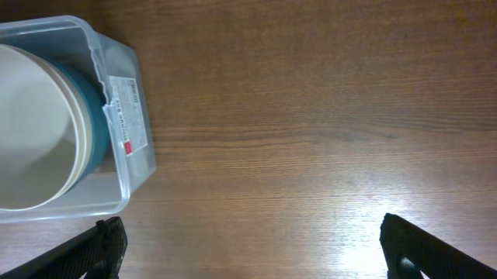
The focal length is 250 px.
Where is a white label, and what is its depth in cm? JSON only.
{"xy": [125, 89], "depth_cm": 26.4}
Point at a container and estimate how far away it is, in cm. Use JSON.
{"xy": [59, 38], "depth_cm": 25.1}
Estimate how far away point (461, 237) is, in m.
0.325
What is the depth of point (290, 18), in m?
0.293
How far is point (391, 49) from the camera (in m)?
0.290
